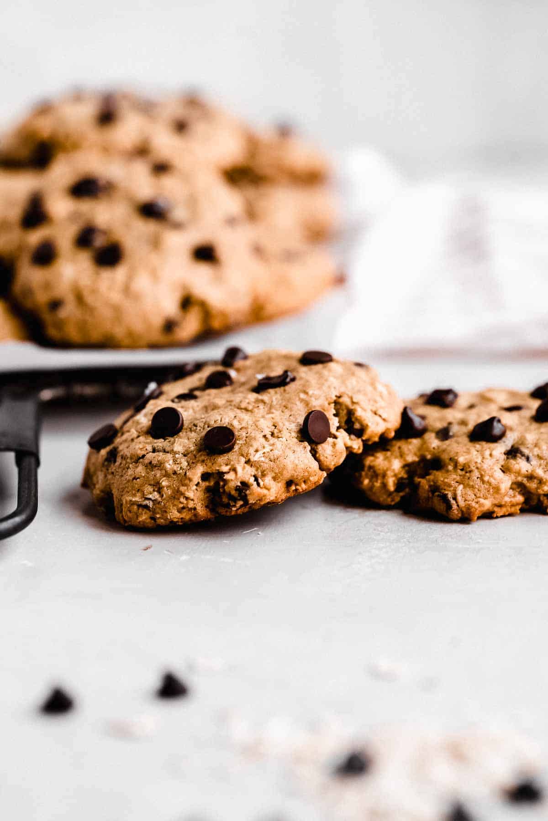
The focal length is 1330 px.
From where this photo was taken, how far away is the oatmeal chocolate chip cookie at (236, 437) in metres? Answer in a sentence. -> The distance between the lens and the oatmeal chocolate chip cookie at (236, 437) is 0.296 m.
I need the length of the oatmeal chocolate chip cookie at (236, 437). Use metres. Answer in a sentence. -> The actual length of the oatmeal chocolate chip cookie at (236, 437) is close to 0.073 m.
